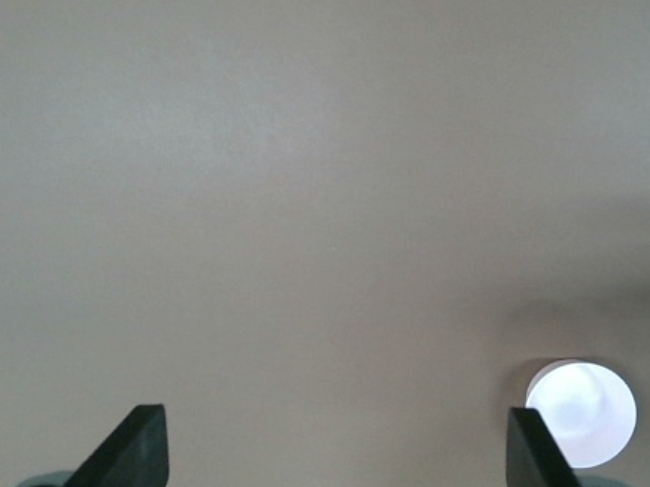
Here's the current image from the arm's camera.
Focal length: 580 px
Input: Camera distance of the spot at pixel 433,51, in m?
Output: 0.600 m.
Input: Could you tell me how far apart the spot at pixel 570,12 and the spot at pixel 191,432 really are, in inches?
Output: 24.8 in.
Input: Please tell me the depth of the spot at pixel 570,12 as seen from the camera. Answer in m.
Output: 0.575 m.
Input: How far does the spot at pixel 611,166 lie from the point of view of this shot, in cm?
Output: 59.1 cm.
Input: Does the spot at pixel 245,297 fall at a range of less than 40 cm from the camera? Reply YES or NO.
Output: NO.
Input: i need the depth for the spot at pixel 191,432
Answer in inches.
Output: 27.4 in.
